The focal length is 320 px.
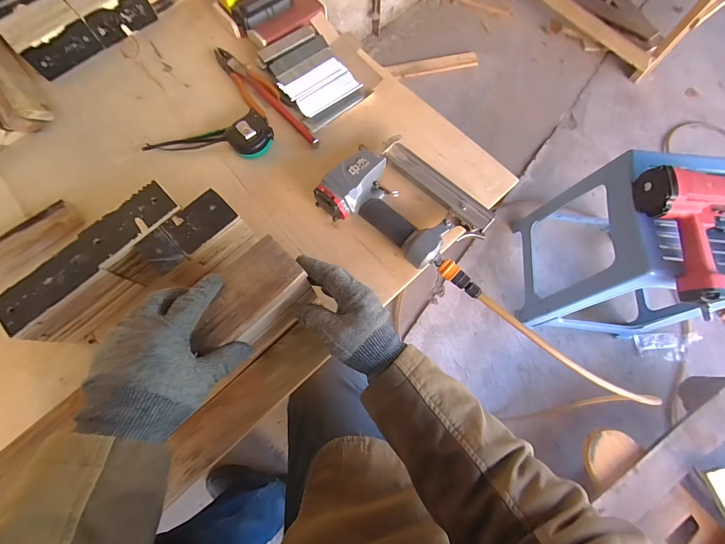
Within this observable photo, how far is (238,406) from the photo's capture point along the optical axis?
41.3cm

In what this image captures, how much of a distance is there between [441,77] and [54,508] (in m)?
1.526

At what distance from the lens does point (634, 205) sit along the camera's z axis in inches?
26.01

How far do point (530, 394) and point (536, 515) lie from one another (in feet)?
2.634

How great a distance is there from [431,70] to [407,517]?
4.779ft

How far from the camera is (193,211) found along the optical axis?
16.47 inches

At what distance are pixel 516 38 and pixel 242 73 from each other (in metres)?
1.289

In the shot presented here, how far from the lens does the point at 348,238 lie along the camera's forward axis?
50.2 cm

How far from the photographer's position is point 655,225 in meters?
0.643

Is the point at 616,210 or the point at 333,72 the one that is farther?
the point at 616,210

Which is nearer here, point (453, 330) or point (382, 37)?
point (453, 330)

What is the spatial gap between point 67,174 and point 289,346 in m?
0.492

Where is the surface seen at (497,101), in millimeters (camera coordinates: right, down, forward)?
(522, -655, 1242)

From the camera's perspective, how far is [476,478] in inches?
11.58

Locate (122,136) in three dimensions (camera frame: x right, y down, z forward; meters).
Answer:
(-0.417, -0.236, 0.561)

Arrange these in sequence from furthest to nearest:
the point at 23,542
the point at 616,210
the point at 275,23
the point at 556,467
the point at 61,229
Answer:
the point at 556,467 → the point at 616,210 → the point at 275,23 → the point at 61,229 → the point at 23,542

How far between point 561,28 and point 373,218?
4.721ft

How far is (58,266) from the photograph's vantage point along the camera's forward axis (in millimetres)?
392

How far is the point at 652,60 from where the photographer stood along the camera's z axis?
1122 mm

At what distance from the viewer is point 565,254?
3.468 feet

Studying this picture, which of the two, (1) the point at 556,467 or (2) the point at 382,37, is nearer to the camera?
(1) the point at 556,467

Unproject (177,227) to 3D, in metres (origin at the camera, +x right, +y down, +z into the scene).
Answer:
(-0.236, -0.056, 0.410)

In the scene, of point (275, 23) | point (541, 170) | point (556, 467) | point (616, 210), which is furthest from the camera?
point (541, 170)
